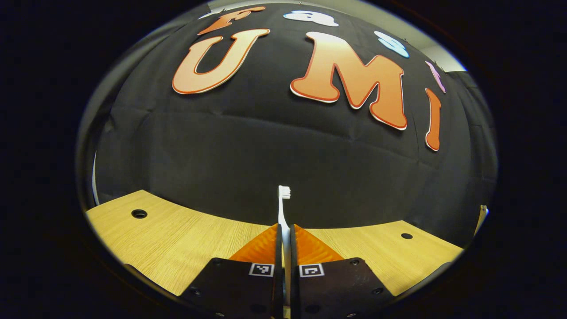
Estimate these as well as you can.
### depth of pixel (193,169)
I'd estimate 328 millimetres.

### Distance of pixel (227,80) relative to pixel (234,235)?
About 454 millimetres, straight-line.

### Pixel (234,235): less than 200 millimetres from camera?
nope

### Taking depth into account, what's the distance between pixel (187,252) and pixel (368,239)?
It comes to 512 millimetres.

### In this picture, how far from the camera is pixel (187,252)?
About 188 millimetres.

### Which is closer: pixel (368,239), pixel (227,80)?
Pixel (227,80) is the nearer one.

